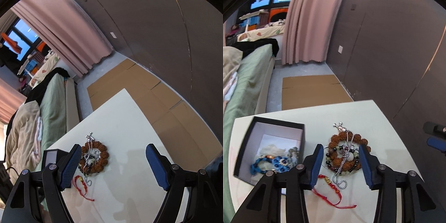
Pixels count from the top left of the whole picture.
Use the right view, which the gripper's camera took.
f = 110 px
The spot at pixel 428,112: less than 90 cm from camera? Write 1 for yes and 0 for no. 1
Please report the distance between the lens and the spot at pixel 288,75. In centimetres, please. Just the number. 119.9
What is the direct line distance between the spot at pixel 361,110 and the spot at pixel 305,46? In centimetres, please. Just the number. 140.9
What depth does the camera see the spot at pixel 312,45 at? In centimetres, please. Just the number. 129.1
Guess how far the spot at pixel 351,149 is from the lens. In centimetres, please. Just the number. 19.8
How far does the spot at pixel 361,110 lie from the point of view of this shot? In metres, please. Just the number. 0.303
